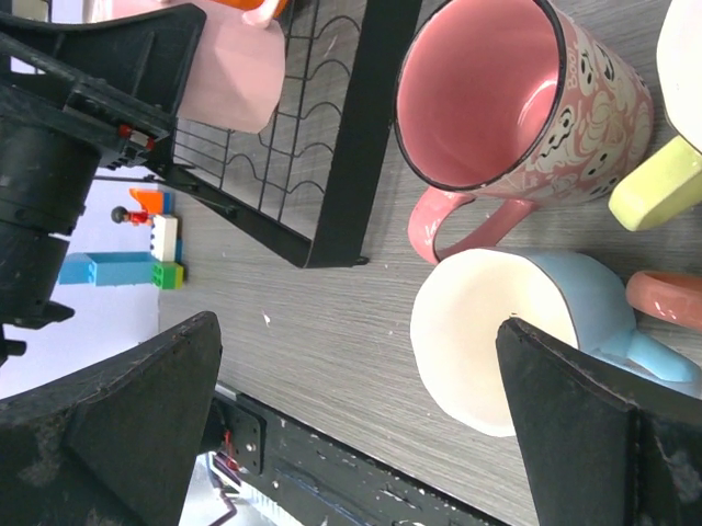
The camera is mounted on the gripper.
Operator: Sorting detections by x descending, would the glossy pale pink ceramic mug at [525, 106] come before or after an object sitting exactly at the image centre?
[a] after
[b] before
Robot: [b] before
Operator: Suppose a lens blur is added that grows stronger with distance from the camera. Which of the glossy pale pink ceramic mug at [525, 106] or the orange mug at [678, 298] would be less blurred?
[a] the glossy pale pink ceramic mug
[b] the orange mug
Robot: [b] the orange mug
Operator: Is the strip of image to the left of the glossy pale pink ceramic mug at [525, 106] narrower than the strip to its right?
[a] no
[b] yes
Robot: [a] no
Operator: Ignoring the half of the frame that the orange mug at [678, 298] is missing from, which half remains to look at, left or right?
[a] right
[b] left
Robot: [a] right
